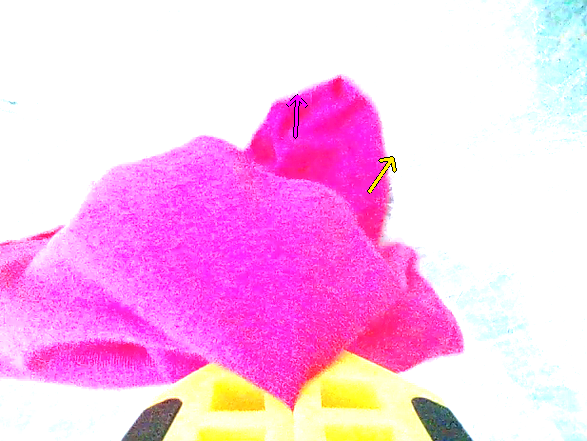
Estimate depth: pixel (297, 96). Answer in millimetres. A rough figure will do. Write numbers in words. four hundred fourteen millimetres
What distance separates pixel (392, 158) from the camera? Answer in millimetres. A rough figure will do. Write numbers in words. three hundred fifty-eight millimetres
